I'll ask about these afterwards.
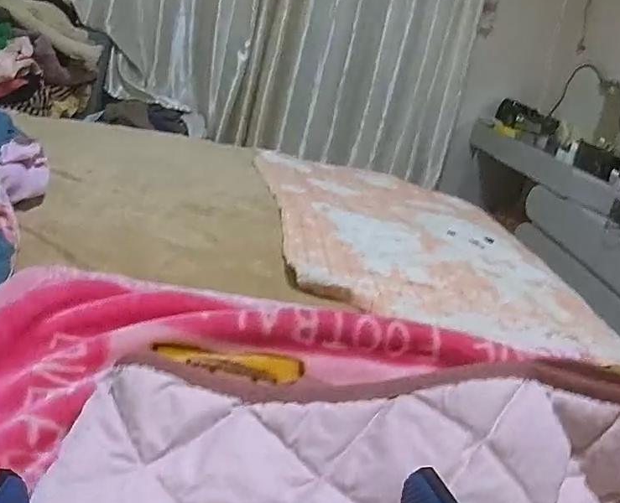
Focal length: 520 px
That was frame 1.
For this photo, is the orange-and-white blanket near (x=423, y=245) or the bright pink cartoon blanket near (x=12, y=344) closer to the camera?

the bright pink cartoon blanket

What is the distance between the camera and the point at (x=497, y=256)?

around 4.0 feet

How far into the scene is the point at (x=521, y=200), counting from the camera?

around 8.5 feet

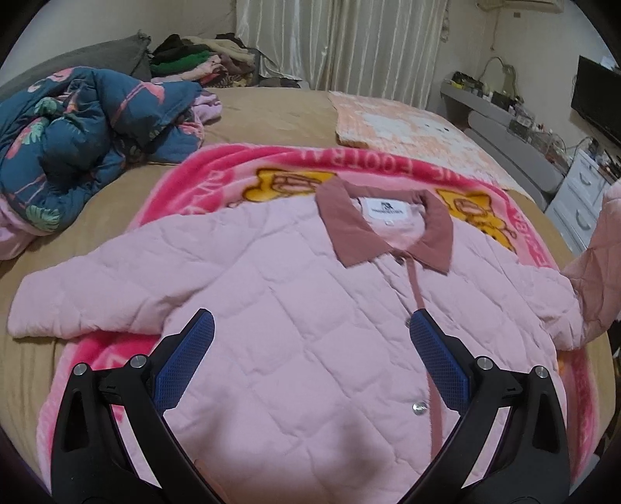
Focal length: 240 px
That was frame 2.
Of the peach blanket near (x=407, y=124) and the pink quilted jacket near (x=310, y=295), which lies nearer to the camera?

the pink quilted jacket

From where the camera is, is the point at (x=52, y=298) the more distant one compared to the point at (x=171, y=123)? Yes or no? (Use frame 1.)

no

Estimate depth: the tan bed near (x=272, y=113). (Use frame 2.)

around 2.8 feet

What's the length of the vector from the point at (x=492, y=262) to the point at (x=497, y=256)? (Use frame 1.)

around 0.3 feet

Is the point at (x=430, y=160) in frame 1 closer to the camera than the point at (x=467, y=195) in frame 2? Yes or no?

no

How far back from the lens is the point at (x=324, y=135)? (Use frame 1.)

around 8.9 feet

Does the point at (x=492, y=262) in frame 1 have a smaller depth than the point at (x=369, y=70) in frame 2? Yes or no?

yes

